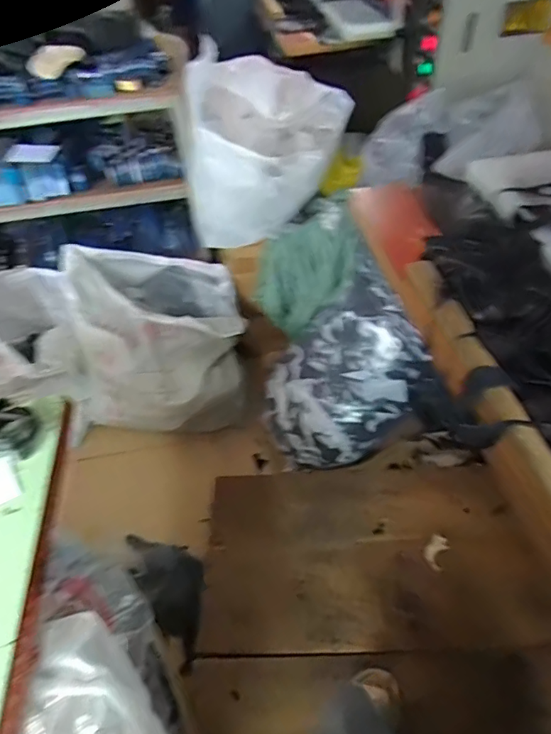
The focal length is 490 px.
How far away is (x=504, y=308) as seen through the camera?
0.641m

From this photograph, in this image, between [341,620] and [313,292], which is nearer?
[341,620]

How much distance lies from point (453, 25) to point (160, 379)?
128.7 centimetres

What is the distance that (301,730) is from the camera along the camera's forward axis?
1.097 metres

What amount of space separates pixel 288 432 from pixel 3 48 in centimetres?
131.9

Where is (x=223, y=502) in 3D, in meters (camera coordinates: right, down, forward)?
(-0.146, 0.379, 1.380)

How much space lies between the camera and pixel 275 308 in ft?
5.545

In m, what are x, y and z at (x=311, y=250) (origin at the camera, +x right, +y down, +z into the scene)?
(0.117, -0.380, 1.614)

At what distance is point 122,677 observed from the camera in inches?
29.13

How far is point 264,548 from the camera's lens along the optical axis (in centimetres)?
133.6

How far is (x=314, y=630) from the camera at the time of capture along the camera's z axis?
1.262 m

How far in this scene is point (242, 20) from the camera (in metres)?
2.126

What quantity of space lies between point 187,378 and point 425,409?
80.1 centimetres

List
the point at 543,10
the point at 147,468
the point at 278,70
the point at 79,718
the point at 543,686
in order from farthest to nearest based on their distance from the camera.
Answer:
the point at 147,468, the point at 278,70, the point at 543,686, the point at 543,10, the point at 79,718

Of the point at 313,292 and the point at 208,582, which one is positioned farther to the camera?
the point at 313,292

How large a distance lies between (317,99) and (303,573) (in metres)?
1.314

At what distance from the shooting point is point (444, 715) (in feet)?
3.690

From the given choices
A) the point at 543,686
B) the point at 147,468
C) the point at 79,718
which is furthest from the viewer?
the point at 147,468

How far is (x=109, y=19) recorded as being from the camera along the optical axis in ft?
4.958

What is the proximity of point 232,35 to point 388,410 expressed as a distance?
5.919 feet

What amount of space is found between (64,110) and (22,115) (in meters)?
0.114

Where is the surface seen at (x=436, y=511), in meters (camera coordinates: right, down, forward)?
(0.466, 0.419, 1.429)

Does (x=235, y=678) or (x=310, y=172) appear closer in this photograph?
(x=235, y=678)
